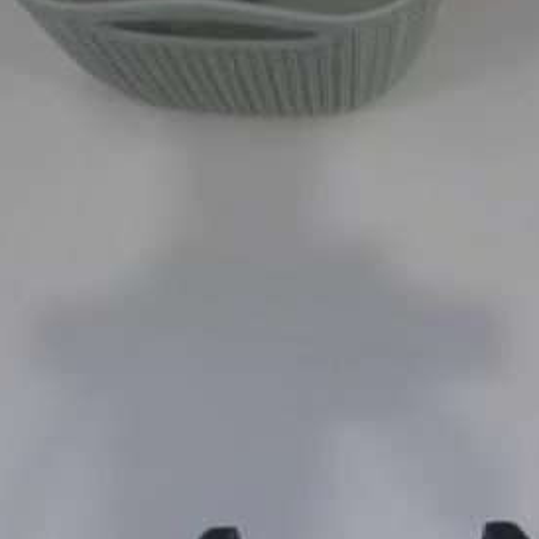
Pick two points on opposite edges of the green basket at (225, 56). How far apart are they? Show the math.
Physical span: about 12.7 cm
Edge pixels: (32, 17), (435, 17)
Apparent span = 435 - 32 = 403 px
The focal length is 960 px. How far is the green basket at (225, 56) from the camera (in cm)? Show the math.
Distance = focal length * physical span / apparent span = 960 * 12.7 / 403 = 30.3 cm
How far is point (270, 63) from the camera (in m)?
0.310
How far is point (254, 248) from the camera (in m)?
0.367
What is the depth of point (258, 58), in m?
0.305
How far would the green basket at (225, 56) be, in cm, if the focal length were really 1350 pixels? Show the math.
Distance = focal length * physical span / apparent span = 1350 * 12.7 / 403 = 42.5 cm
